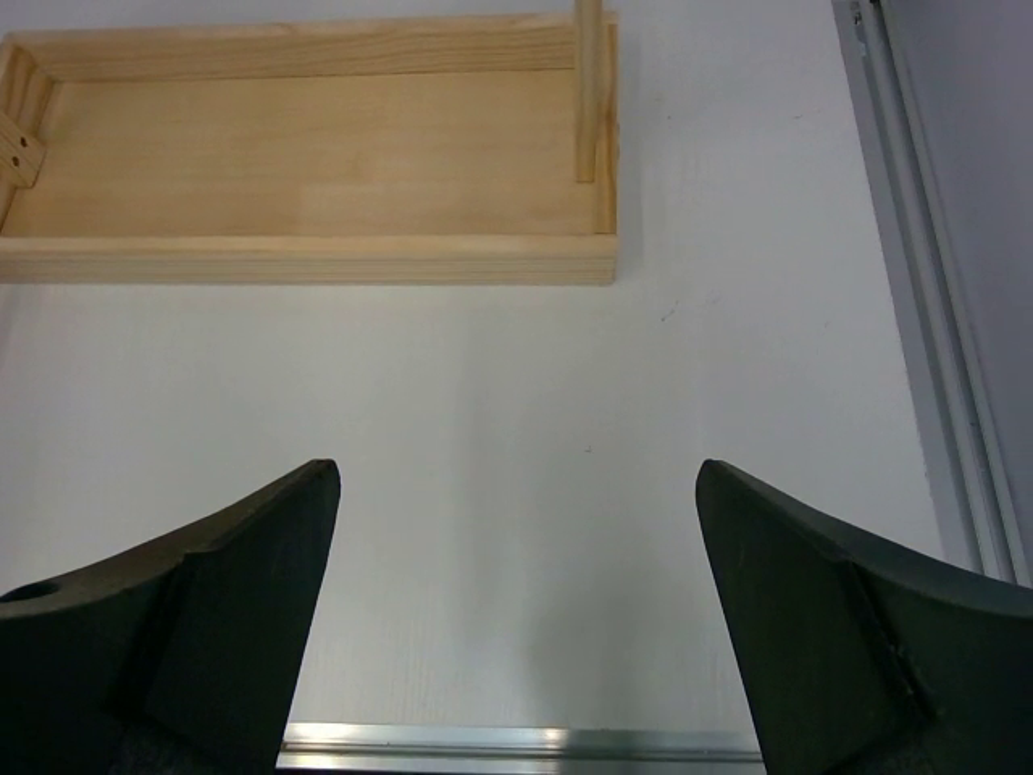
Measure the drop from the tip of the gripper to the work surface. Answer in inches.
I'd estimate 12.3 in.
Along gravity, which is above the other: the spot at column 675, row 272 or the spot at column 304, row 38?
The spot at column 304, row 38 is higher.
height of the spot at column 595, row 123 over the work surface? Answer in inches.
It's 2.5 in up.
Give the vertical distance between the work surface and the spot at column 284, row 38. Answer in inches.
It's 1.7 in up.
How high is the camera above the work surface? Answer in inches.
It's 18.1 in up.
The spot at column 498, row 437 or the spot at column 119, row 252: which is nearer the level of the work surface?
It's the spot at column 498, row 437.
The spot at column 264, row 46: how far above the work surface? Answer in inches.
Its height is 1.5 in.
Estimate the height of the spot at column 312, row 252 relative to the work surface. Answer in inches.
Its height is 1.9 in.
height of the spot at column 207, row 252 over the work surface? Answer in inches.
It's 1.9 in up.
